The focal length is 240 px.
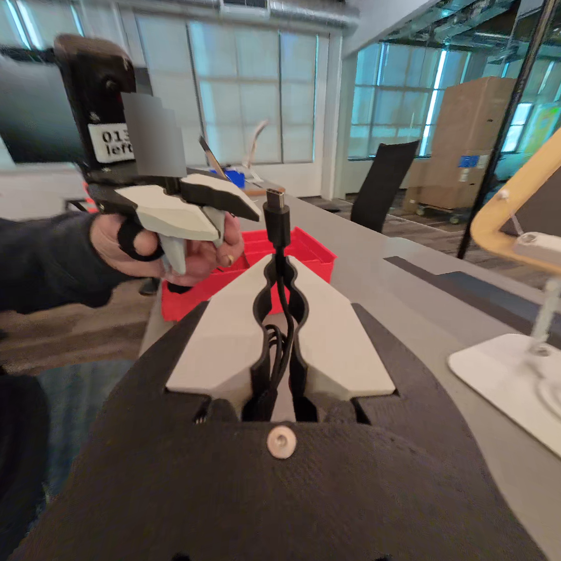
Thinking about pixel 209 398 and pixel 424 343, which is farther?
pixel 424 343

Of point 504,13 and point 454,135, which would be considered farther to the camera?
point 504,13

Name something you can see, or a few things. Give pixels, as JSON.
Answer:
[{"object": "thin black cable", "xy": [283, 299]}]

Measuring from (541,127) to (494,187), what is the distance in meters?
1.231

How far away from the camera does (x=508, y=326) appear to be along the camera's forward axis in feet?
1.260

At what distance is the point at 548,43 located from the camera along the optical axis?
3.273 m

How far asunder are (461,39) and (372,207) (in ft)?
18.889

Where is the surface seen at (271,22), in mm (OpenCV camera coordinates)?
(-142, -3874, 3528)

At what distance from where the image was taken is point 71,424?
277mm

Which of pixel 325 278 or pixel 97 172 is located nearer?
pixel 97 172

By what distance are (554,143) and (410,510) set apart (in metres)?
0.438

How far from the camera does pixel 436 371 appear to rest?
310 mm

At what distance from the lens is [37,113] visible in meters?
2.599

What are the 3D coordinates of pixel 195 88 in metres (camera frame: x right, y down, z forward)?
(-1.462, -3.291, 4.026)

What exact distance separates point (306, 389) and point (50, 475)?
32.7 centimetres

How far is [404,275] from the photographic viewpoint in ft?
1.815

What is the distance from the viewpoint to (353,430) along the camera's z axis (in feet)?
0.170

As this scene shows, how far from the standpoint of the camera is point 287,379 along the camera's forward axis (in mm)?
305
